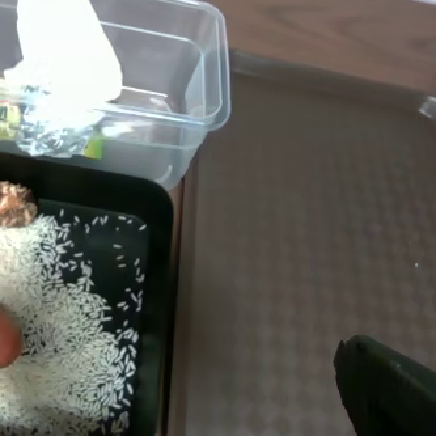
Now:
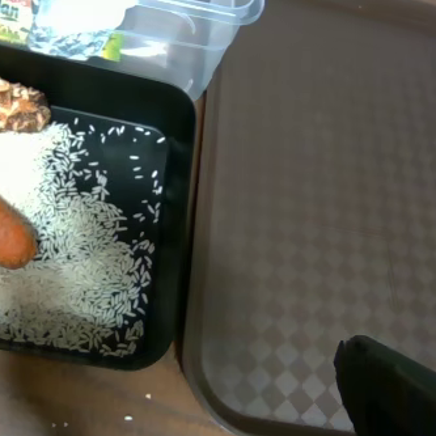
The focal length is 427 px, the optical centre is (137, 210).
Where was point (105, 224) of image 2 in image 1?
[90, 315]
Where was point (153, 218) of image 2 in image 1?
[136, 306]
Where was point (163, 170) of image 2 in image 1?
[144, 258]
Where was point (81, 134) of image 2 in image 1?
[67, 225]
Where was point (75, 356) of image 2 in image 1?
out of view
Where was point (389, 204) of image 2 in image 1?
[361, 280]
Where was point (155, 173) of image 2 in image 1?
[137, 261]
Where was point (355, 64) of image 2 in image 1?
[323, 143]
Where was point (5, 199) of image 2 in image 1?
out of view
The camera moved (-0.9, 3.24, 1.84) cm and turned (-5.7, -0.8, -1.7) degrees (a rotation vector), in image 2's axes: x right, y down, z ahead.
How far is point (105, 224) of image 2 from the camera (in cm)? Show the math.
Same point in image 1: (90, 315)
Lens distortion: small
Corrected for the turn = (90, 315) rotated by (5.7, 0.8, 1.7) degrees = (94, 269)
Disparity in y = 269 - 224 = 45 px
Pixels from centre = 269 - 210 = 59 px
Depth = (focal length * move down - pixels from centre * move ahead) / disparity = (427 * 3.24 - 59 * 1.84) / 45 = (1383.48 - 108.56) / 45 = 1274.92 / 45 = 28.3 cm
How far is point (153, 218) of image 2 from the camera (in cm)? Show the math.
Same point in image 1: (136, 306)
Lens distortion: small
Corrected for the turn = (136, 306) rotated by (5.7, 0.8, 1.7) degrees = (140, 262)
Disparity in y = 262 - 218 = 44 px
Pixels from centre = 262 - 210 = 52 px
Depth = (focal length * move down - pixels from centre * move ahead) / disparity = (427 * 3.24 - 52 * 1.84) / 44 = (1383.48 - 95.68) / 44 = 1287.8 / 44 = 29.3 cm
